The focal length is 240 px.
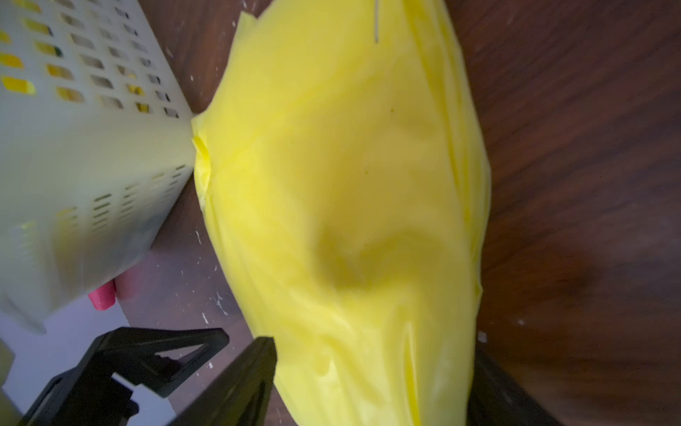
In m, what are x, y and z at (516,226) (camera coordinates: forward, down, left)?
(0.084, 0.004, -0.062)

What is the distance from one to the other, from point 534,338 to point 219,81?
202 mm

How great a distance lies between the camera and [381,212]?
0.096 m

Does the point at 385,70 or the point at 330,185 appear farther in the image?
the point at 330,185

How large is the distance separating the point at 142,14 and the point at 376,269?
9.23 inches

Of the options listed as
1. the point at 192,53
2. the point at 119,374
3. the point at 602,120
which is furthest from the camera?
the point at 119,374

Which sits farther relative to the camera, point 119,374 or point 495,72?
point 119,374

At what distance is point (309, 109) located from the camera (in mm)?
100

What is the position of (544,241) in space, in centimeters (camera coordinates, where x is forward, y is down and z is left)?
(8.0, 0.9, -6.9)

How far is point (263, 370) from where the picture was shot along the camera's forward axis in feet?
0.294

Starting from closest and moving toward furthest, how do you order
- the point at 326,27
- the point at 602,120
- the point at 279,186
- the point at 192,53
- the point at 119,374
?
the point at 602,120 → the point at 326,27 → the point at 279,186 → the point at 192,53 → the point at 119,374

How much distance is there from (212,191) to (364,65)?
0.422 ft

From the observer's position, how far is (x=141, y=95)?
14.2 centimetres

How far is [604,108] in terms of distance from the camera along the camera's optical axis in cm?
6.5

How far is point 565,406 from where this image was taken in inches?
3.51

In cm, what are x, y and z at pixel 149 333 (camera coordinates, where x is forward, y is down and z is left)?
(19.2, 8.9, 15.0)

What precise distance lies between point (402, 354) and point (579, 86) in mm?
106

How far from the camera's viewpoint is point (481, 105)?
0.264 feet

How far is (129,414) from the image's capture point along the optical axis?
0.200 metres

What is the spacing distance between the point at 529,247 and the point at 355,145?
7.1 centimetres

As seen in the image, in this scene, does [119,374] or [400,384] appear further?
[119,374]

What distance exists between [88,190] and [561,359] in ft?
0.729

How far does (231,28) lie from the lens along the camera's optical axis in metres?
0.132
